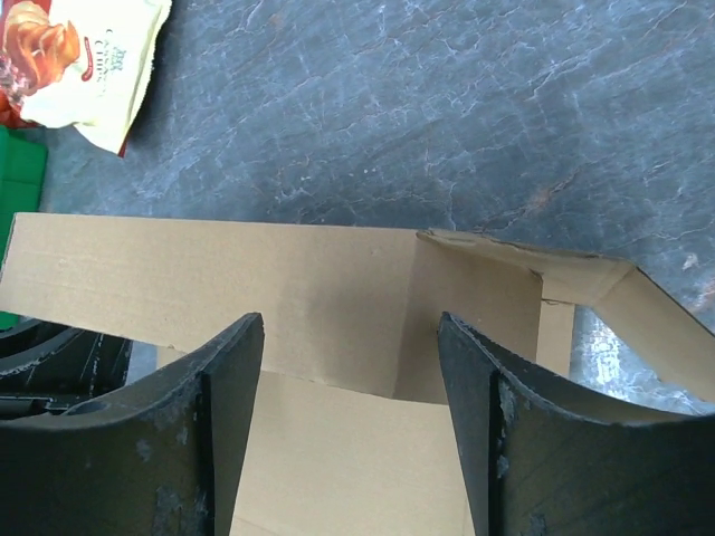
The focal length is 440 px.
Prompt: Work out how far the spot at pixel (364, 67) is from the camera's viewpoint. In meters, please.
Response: Looks like 0.36 meters.

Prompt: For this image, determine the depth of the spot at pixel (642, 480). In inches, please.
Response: 2 inches.

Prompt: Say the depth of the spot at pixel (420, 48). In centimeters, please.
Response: About 34 centimeters.

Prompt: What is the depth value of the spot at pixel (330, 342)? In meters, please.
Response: Somewhere near 0.16 meters.

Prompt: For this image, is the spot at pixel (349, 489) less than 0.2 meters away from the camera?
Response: Nope

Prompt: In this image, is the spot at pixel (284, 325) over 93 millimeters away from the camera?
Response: Yep

